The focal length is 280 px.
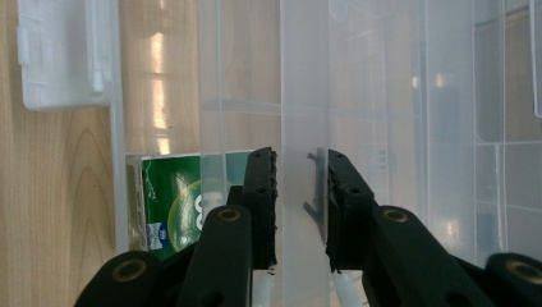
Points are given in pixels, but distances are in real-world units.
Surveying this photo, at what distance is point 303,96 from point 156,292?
66 mm

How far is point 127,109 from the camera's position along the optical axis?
0.223 meters

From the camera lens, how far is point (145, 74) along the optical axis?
9.09 inches

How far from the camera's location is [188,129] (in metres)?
0.251

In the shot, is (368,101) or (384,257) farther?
(368,101)

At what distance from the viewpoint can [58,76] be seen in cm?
14.6

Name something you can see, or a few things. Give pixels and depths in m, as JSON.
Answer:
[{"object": "green packet", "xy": [174, 197], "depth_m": 0.164}, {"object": "latch", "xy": [65, 58], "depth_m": 0.147}]

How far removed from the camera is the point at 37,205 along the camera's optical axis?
0.191 metres

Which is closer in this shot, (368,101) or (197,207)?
(197,207)

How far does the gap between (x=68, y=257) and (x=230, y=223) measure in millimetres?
199

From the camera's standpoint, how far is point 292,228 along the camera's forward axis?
88 millimetres

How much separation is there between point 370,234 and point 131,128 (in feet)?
0.690

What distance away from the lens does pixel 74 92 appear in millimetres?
141

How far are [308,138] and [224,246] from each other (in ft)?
0.146

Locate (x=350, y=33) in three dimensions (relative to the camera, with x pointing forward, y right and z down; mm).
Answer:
(200, 58, -86)

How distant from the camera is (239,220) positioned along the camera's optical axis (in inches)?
2.67

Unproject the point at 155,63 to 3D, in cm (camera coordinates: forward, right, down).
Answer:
(23.6, -9.8, -7.7)

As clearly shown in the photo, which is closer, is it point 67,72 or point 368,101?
point 67,72
